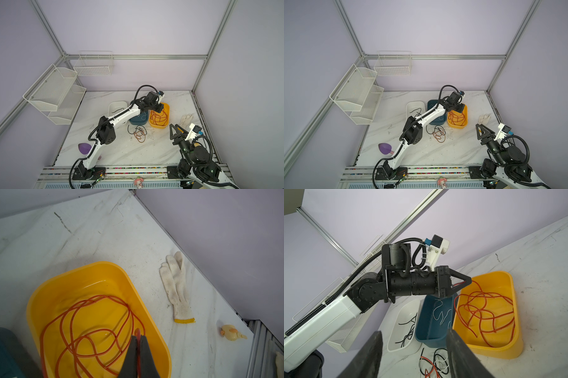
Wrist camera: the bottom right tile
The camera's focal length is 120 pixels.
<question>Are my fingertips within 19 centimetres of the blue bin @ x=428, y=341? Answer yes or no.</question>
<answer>No</answer>
